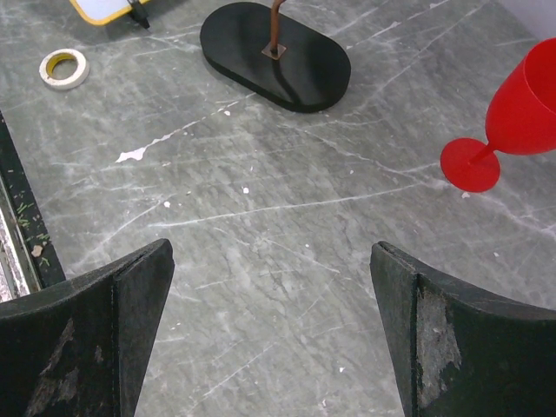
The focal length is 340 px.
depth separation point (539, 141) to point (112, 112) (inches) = 6.0
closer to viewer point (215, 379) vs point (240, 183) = point (215, 379)
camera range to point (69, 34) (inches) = 19.1
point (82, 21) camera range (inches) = 19.4
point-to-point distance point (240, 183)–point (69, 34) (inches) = 13.6
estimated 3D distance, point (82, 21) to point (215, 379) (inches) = 20.5
